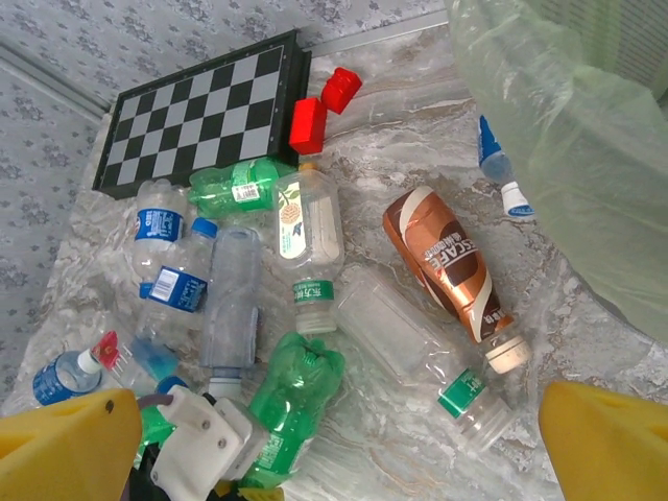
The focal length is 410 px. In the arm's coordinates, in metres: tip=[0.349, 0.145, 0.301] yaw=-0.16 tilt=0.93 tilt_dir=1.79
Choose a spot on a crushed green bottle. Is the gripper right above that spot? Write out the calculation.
Crushed green bottle: pixel (292, 402)
Spot straight below the gripper: (493, 413)
Error right in the picture ≈ -0.154 m
Error up in the picture ≈ 0.013 m
Picture right, in the arm's axes = (cos(yaw), sin(yaw)) = (cos(-0.16), sin(-0.16)) = (0.987, -0.159)
Picture up, in the arm's axes = (-sin(yaw), cos(yaw)) = (0.159, 0.987)
Move = error right * picture right + error up * picture up = -0.154 * (0.987, -0.159) + 0.013 * (0.159, 0.987) = (-0.150, 0.037) m
Goal = tip + move = (0.349, 0.145) + (-0.150, 0.037) = (0.199, 0.182) m
Length of the move = sqrt((-0.150)^2 + 0.037^2) = 0.154 m
Lined up (within 0.02 m)? 0.154 >= 0.02, so no
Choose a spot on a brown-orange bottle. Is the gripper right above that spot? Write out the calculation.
Brown-orange bottle: pixel (444, 261)
Spot straight below the gripper: (493, 413)
Error right in the picture ≈ -0.016 m
Error up in the picture ≈ 0.114 m
Picture right, in the arm's axes = (cos(yaw), sin(yaw)) = (cos(-0.16), sin(-0.16)) = (0.987, -0.159)
Picture up, in the arm's axes = (-sin(yaw), cos(yaw)) = (0.159, 0.987)
Move = error right * picture right + error up * picture up = -0.016 * (0.987, -0.159) + 0.114 * (0.159, 0.987) = (0.002, 0.115) m
Goal = tip + move = (0.349, 0.145) + (0.002, 0.115) = (0.351, 0.260) m
Length of the move = sqrt(0.002^2 + 0.115^2) = 0.115 m
Lined up (within 0.02 m)? 0.115 >= 0.02, so no
